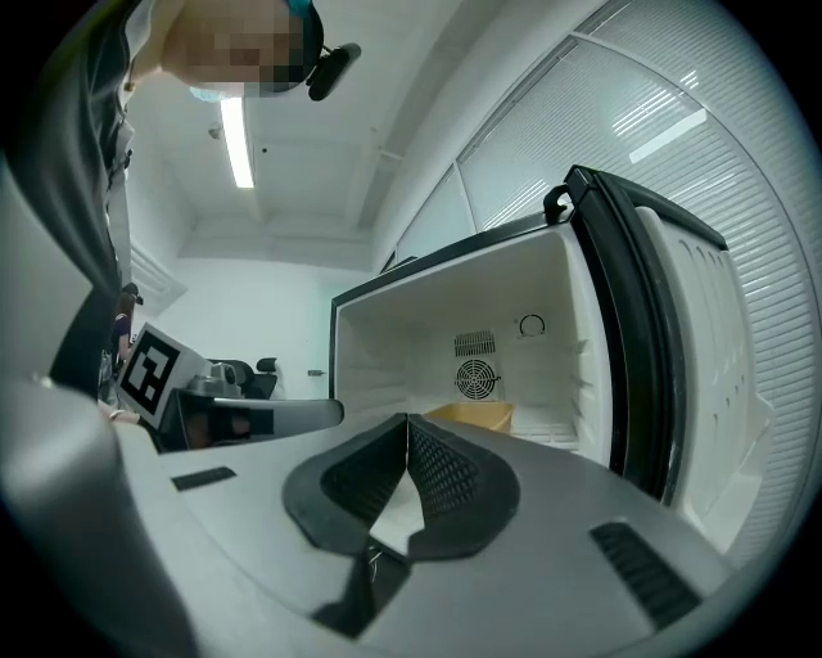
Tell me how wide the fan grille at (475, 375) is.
8.1 cm
